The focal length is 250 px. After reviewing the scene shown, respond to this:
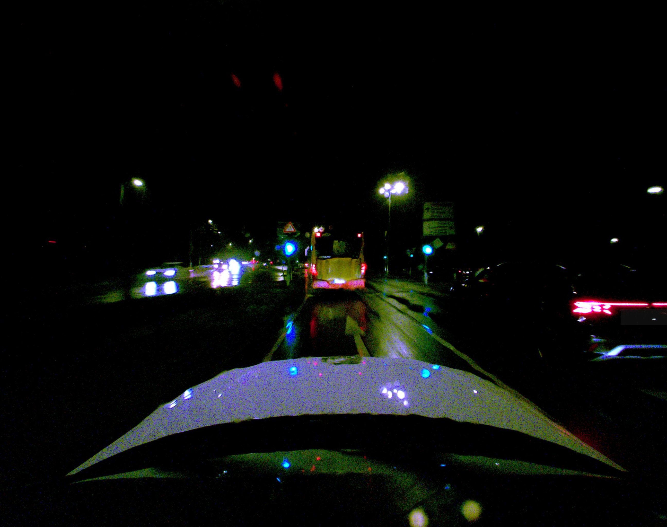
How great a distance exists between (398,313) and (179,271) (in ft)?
69.0

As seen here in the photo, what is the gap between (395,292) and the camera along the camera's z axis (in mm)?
12279

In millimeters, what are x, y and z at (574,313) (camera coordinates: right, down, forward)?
(3039, 655, 3213)

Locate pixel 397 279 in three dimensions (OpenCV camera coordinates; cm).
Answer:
(504, 149, 2115)

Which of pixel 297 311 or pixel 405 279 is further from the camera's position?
pixel 405 279

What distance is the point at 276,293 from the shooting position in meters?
12.0

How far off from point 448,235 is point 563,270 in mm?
14366

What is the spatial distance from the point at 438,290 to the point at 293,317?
28.9 ft

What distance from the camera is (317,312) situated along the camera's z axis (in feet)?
36.1

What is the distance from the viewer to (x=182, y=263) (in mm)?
22941

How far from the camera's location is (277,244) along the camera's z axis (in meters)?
16.6

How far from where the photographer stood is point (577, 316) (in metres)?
3.21

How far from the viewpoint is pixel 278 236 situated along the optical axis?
16330 millimetres

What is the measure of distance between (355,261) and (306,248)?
154 ft

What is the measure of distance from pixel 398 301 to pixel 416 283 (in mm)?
8577

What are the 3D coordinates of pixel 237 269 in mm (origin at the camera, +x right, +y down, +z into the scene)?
(-2652, 189, 6554)

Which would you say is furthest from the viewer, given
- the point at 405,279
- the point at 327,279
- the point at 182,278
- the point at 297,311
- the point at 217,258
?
the point at 182,278

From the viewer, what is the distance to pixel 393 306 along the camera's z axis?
28.1 feet

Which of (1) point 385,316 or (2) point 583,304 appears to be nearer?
(2) point 583,304

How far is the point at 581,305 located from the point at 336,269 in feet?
28.1

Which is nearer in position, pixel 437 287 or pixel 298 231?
pixel 437 287

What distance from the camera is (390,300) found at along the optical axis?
9.73 metres

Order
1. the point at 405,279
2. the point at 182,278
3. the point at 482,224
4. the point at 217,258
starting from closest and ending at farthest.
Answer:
1. the point at 217,258
2. the point at 482,224
3. the point at 405,279
4. the point at 182,278
